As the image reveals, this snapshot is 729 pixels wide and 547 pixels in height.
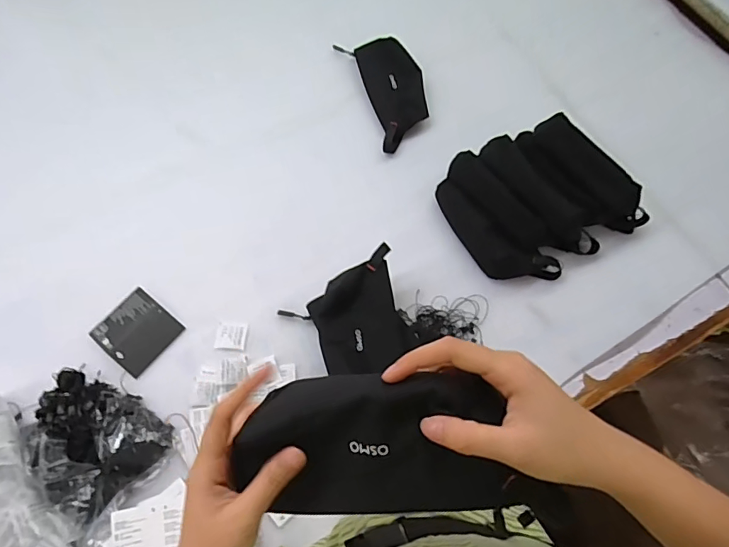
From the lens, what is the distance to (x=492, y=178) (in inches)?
26.01

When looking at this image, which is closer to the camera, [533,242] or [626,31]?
[533,242]

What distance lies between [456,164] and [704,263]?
0.382 meters

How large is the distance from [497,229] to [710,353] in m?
0.826

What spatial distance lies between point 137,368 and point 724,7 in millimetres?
1139

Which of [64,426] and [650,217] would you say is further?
[650,217]

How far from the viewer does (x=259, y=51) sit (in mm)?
865

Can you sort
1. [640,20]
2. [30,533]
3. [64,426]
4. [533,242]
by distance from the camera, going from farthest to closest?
[640,20], [533,242], [64,426], [30,533]

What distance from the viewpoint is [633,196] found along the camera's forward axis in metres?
0.646

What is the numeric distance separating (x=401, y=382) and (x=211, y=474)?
0.138m

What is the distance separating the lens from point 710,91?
30.44 inches

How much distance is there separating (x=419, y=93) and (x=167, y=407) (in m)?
0.613

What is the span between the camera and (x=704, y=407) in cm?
109.0

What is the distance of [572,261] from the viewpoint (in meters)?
0.671

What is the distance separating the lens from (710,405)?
1.084m

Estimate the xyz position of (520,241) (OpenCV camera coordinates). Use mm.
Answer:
(212, -43, 632)

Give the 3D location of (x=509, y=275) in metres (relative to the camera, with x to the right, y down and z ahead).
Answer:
(0.207, 0.004, 0.664)

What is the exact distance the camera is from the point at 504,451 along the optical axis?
0.267m

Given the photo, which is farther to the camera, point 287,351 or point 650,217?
point 650,217

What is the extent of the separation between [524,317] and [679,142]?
447mm

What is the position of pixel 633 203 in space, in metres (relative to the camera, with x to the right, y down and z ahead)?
(0.375, -0.098, 0.656)

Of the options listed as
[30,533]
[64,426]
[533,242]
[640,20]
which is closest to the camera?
[30,533]

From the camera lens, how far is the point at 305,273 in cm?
68.0
